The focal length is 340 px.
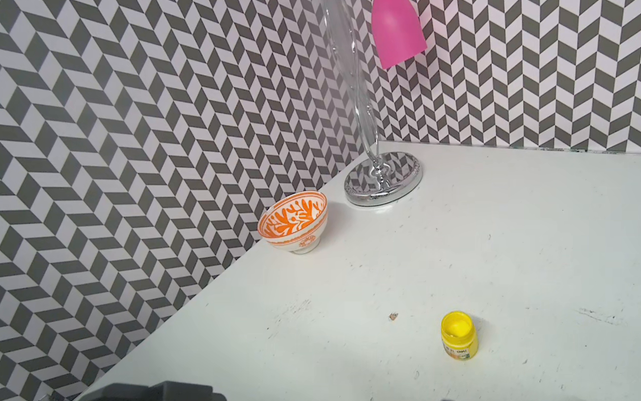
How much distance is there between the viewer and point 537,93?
514mm

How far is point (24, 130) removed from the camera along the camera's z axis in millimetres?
447

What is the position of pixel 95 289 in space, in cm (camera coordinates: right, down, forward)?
(-31.5, 12.1, 50.8)

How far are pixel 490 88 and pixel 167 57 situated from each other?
50.9cm

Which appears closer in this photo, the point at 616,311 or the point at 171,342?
the point at 616,311

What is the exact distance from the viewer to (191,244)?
589 millimetres

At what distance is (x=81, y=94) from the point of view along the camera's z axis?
0.478 metres

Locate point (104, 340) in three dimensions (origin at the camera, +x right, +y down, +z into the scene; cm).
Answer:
(-31.5, 19.5, 52.1)

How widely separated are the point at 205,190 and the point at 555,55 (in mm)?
569

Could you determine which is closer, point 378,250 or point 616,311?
point 616,311

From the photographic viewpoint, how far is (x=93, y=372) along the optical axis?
1.695 ft

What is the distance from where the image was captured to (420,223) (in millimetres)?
506

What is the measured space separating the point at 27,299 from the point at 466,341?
1.749 feet

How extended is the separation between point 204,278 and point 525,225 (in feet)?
1.687

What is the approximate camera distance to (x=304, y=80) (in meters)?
0.702

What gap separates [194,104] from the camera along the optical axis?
569mm

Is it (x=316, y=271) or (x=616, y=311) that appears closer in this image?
(x=616, y=311)

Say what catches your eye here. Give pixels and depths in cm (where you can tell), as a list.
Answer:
- pink glass (397, 24)
- orange-patterned bowl (293, 222)
- yellow jar (459, 338): 29.6 cm
- chrome rack (382, 174): 61.8 cm
